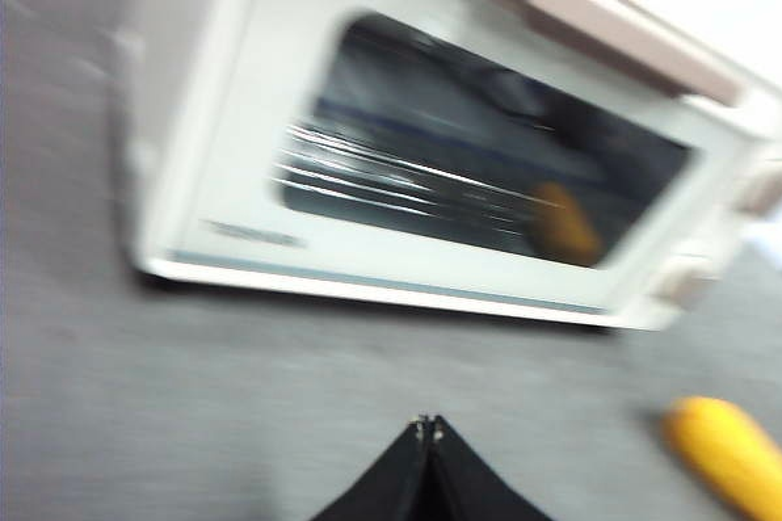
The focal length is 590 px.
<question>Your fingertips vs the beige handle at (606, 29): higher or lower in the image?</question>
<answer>The fingertips are lower in the image.</answer>
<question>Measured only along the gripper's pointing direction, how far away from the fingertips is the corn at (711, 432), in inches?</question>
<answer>Approx. 8.7 inches.</answer>
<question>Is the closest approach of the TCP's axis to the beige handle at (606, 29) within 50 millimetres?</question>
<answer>no</answer>
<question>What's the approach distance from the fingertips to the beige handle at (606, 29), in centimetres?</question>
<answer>About 12.5 centimetres along the axis.</answer>
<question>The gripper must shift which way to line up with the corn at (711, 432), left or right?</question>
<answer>Right.</answer>
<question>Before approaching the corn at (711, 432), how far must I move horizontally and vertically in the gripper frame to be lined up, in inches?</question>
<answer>It's 7.0 inches right and 5.1 inches down.</answer>
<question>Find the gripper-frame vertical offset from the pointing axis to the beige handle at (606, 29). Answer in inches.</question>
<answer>Shift 3.6 inches up.</answer>
